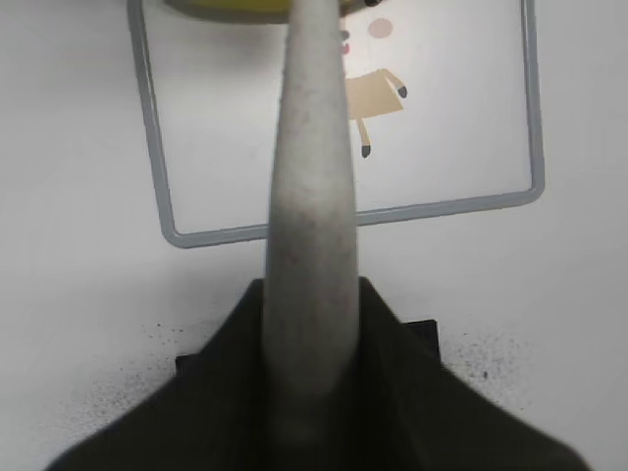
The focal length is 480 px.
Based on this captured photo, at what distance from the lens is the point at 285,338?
0.075m

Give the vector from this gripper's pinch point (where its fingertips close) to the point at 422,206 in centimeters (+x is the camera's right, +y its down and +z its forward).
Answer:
(6.2, -3.2, 15.4)

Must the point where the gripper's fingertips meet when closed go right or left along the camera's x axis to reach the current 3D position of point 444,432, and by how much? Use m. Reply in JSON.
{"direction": "right", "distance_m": 0.017}

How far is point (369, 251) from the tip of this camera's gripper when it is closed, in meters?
0.165

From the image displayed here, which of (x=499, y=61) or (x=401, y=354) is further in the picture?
(x=499, y=61)

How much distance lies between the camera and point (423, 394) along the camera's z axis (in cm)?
7.2

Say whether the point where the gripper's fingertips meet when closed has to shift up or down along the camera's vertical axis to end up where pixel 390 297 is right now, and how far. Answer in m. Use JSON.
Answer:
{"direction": "down", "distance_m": 0.022}

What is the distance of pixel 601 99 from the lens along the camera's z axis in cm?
27.4

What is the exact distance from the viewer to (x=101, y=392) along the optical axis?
286mm

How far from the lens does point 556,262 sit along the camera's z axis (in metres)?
0.287

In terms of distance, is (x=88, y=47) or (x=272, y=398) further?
(x=88, y=47)

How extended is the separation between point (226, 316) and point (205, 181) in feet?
0.264

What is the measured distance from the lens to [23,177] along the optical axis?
0.270 meters

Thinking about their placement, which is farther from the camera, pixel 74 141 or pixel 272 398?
pixel 74 141

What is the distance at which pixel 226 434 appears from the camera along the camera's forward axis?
6.1cm

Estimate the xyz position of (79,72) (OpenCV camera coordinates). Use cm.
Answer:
(-12.8, -7.9, 26.4)

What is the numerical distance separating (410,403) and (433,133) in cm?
22.0

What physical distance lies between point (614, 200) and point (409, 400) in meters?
0.269

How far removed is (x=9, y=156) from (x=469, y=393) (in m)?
0.281

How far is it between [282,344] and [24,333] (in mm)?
266

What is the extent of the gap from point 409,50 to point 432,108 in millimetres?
34

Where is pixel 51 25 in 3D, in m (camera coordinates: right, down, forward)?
(-0.142, -0.103, 0.261)

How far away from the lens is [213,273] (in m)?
0.280

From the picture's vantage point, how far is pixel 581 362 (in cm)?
29.4

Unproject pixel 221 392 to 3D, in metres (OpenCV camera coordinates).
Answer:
(-0.014, 0.026, 0.073)
